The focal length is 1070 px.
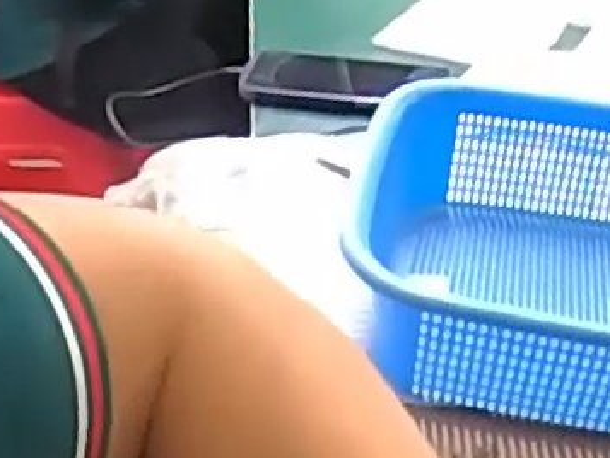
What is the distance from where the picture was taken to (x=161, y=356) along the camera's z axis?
0.851ft

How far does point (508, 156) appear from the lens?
582mm

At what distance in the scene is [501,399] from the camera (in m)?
0.456

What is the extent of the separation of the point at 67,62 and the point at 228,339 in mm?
1151

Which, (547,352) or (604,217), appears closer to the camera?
(547,352)

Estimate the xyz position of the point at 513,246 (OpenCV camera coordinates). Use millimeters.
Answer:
(116, 10, 592)

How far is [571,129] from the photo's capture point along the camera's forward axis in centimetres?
56.6

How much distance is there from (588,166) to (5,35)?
96.0cm

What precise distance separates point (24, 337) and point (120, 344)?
0.030 metres

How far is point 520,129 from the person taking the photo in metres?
0.571

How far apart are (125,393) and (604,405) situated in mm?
250

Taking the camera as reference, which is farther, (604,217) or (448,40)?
(448,40)

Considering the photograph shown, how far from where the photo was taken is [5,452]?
0.227 metres

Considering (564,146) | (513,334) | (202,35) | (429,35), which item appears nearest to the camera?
(513,334)

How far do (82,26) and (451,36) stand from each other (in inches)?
20.94

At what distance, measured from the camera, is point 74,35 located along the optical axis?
4.371 feet

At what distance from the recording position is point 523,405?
0.456 m

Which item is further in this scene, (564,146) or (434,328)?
(564,146)

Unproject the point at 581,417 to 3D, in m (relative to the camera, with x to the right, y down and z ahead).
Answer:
(0.119, 0.081, 0.450)

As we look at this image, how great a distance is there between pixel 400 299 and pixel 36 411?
0.214 m

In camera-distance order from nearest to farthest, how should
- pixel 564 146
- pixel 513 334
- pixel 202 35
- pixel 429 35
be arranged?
pixel 513 334
pixel 564 146
pixel 429 35
pixel 202 35

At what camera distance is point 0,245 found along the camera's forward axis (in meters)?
0.251

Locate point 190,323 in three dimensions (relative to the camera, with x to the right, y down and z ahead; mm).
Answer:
(-26, 22, 255)
